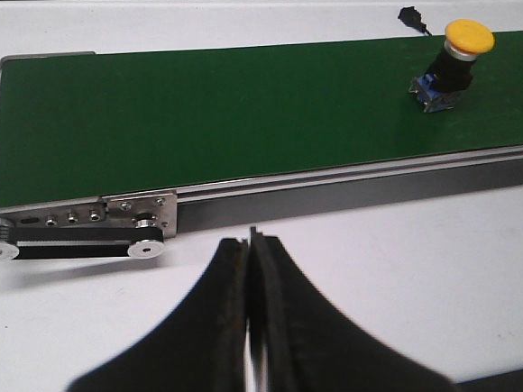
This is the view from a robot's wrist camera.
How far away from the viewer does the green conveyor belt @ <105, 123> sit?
0.351 m

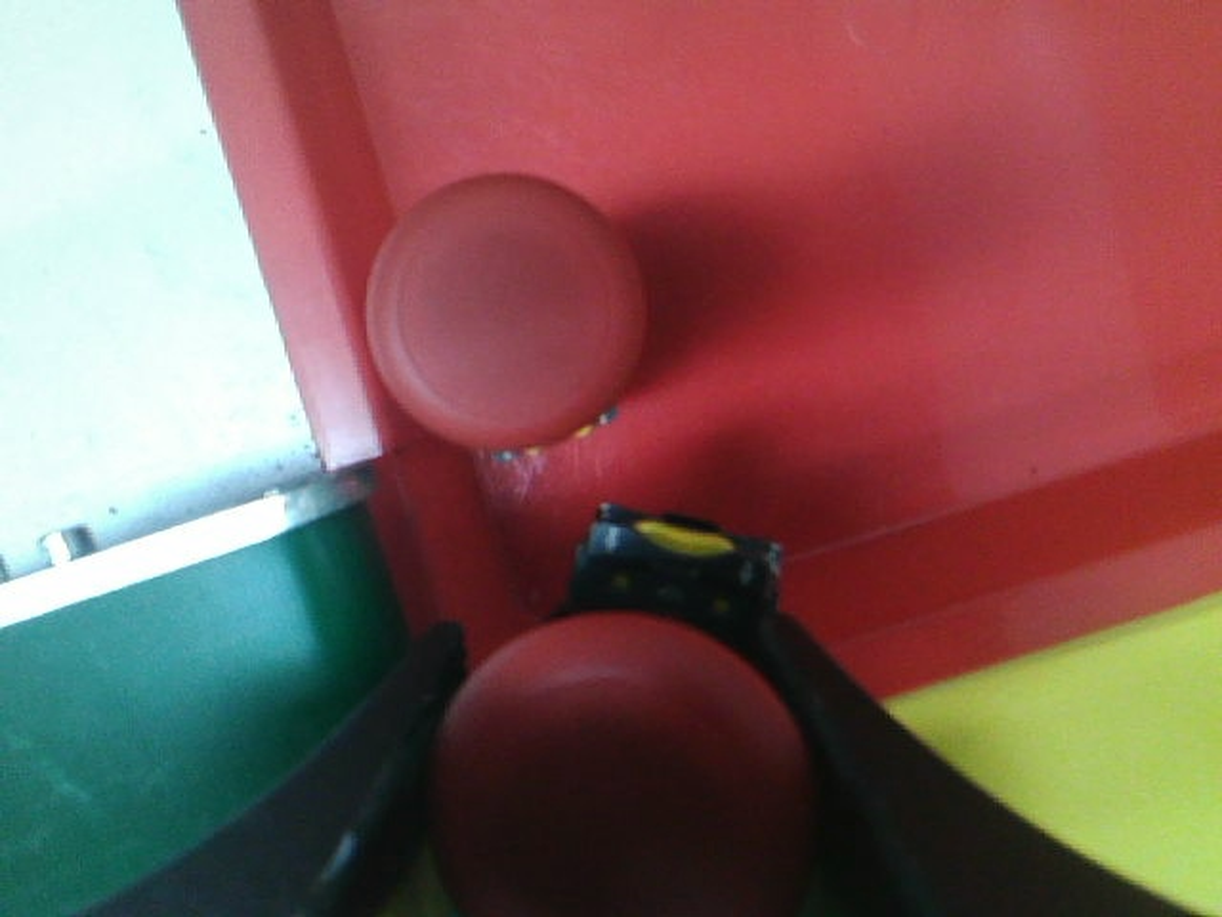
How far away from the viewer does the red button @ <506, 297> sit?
0.132 m

